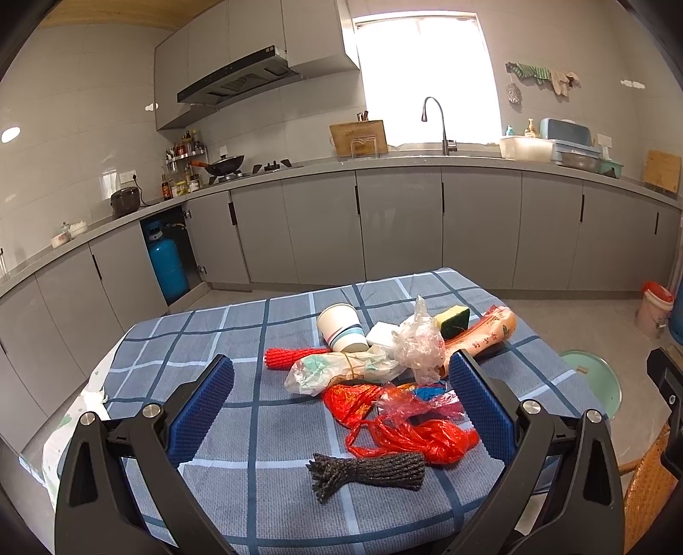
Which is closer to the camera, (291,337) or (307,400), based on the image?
(307,400)

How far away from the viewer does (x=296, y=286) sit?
167.5 cm

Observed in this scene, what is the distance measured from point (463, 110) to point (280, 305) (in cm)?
169.9

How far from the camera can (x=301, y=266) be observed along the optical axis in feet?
5.20

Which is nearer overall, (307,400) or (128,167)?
(307,400)

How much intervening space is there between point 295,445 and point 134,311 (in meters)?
1.53

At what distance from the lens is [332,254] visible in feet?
4.88

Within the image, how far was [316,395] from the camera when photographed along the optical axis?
0.35 m

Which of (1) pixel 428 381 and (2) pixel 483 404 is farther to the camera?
(1) pixel 428 381

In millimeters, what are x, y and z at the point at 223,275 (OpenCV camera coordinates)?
(-845, -35, 1820)

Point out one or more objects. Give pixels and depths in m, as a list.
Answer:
- checked-cloth table (205, 333): 0.517 m

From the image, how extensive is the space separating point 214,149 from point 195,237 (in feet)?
2.94

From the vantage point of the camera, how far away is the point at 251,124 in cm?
179.5

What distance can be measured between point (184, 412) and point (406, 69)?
1.99m

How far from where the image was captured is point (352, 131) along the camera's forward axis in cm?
151.6

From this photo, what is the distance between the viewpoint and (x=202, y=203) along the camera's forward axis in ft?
5.22

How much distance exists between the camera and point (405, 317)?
49.1cm

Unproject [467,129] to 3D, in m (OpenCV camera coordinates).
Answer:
(0.857, -1.005, 1.390)
